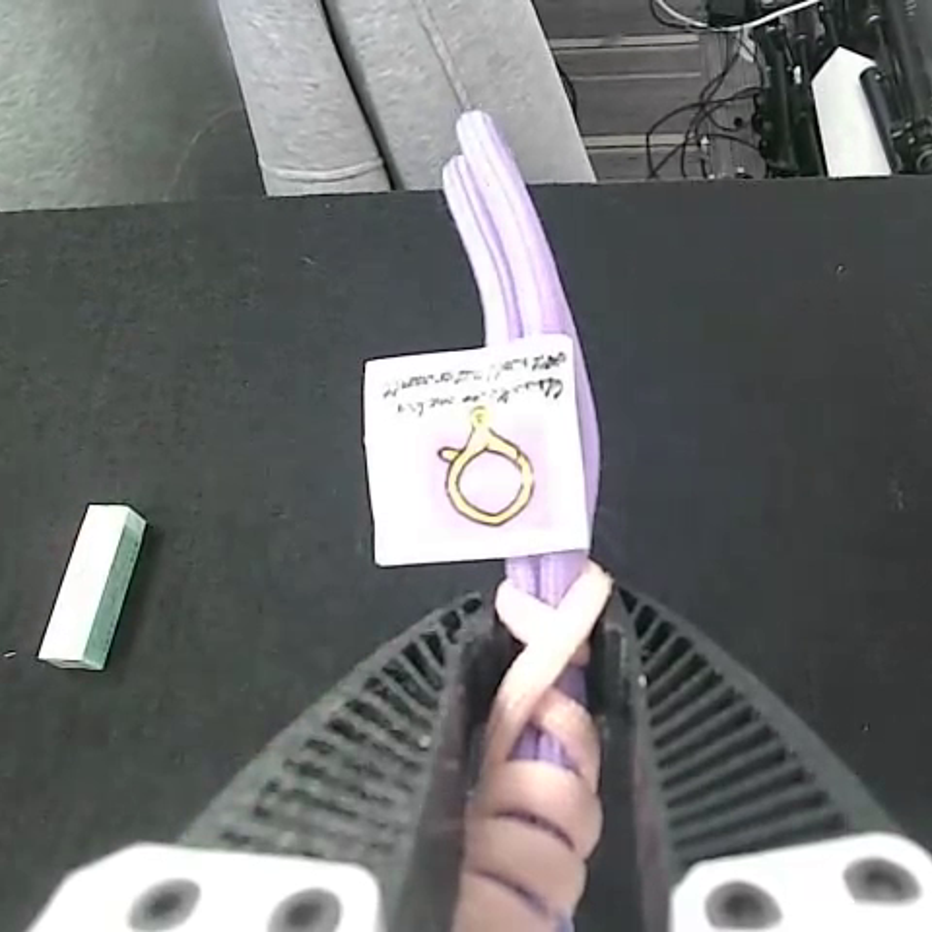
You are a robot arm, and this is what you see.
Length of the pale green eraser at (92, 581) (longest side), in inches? 2.4
